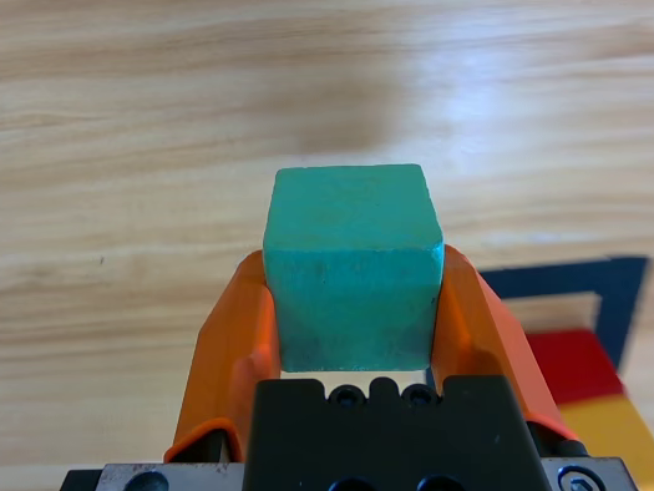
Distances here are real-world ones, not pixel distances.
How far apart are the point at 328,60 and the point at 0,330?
0.221 meters

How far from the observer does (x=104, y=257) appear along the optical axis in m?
0.229

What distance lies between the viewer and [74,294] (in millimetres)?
241

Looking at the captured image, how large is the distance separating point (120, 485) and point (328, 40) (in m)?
0.153

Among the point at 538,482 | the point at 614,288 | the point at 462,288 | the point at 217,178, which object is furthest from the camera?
the point at 614,288

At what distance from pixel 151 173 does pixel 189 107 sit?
1.38 inches

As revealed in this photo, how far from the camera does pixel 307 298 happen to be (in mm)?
116

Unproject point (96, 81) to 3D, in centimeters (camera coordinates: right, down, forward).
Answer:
(-8.9, -6.3, 18.5)

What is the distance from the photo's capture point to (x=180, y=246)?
224 mm

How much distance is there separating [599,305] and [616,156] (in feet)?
0.253

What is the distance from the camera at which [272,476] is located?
66mm

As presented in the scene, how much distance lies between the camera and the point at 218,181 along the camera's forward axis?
0.206 metres

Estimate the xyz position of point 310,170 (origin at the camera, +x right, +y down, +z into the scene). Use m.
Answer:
(-0.004, -0.021, 0.134)

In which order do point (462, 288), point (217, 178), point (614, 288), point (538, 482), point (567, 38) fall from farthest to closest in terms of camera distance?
point (614, 288)
point (217, 178)
point (567, 38)
point (462, 288)
point (538, 482)

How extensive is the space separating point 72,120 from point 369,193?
0.452 ft

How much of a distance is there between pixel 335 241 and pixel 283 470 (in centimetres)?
5.5

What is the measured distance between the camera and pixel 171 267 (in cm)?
23.0

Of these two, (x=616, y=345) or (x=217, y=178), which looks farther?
(x=616, y=345)

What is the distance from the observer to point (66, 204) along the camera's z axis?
21.4 cm

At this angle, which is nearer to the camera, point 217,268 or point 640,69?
point 640,69

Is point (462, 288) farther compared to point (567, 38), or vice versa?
point (567, 38)

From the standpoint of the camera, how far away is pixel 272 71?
182 mm

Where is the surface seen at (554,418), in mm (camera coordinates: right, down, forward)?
(40, 30, 86)
